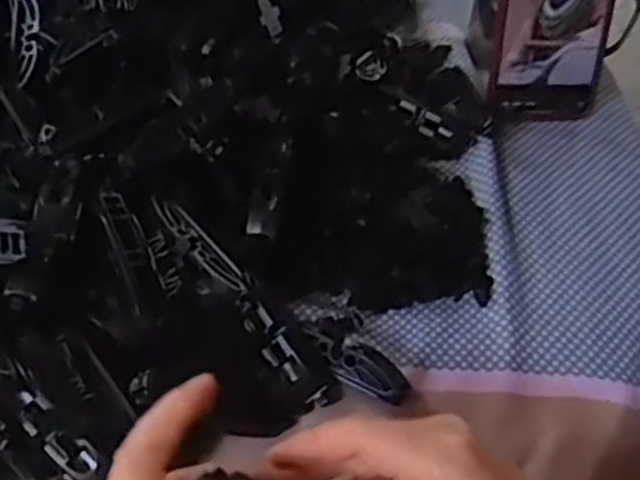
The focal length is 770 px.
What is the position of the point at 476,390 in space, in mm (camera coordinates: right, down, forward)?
(82, 79, 396)

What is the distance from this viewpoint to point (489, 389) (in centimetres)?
39.7

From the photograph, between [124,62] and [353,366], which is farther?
[124,62]

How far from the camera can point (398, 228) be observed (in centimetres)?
45.8

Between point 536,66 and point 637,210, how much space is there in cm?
12.6

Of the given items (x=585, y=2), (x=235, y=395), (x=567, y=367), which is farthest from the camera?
(x=585, y=2)

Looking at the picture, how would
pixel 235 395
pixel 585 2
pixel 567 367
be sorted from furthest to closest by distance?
pixel 585 2 > pixel 567 367 > pixel 235 395

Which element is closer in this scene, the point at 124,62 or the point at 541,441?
the point at 541,441

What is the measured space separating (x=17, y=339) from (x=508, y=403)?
0.24 metres

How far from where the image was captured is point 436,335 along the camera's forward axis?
42.1 cm

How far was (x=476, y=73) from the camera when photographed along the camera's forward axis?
0.58 meters

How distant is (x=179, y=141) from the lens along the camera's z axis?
0.42m

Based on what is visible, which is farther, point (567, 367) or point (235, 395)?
point (567, 367)

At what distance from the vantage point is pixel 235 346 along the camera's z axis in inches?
14.85

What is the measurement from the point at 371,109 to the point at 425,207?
0.253 ft

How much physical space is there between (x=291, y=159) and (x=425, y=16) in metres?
0.26

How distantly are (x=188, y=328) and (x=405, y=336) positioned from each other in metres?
0.12

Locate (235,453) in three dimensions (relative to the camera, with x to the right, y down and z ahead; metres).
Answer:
(-0.041, 0.105, 0.370)

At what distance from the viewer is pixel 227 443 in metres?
0.37

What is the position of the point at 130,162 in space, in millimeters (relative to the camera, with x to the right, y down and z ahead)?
(-101, -40, 413)

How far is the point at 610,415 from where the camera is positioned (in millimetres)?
388

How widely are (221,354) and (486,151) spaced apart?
9.68 inches

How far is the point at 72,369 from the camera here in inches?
13.62
